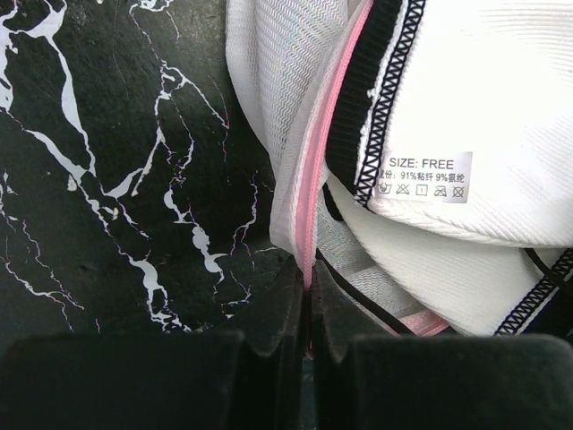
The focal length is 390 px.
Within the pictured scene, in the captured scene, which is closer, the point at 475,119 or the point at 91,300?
the point at 475,119

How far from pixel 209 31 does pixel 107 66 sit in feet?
0.159

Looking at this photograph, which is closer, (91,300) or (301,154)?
(301,154)

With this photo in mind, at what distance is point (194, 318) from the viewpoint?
0.225m

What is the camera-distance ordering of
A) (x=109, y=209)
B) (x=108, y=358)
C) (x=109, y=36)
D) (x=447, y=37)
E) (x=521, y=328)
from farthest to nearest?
(x=109, y=209)
(x=109, y=36)
(x=521, y=328)
(x=447, y=37)
(x=108, y=358)

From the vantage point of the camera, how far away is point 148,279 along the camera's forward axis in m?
0.213

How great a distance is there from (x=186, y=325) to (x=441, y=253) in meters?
0.151

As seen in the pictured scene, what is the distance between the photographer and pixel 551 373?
0.099ft

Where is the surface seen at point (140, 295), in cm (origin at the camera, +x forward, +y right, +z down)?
(21.5, -7.9, 4.4)

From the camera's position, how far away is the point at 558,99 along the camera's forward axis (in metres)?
0.121

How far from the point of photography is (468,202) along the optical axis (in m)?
0.122

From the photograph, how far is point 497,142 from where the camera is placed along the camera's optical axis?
0.399 ft

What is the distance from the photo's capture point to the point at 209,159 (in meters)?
0.199

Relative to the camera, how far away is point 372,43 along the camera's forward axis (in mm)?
115

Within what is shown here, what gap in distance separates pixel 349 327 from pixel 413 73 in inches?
3.16

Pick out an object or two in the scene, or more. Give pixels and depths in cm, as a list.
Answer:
- bra (549, 107): 12.1 cm

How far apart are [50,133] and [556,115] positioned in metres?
0.207

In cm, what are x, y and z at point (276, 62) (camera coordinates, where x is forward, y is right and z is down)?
(14.1, -0.3, -5.5)
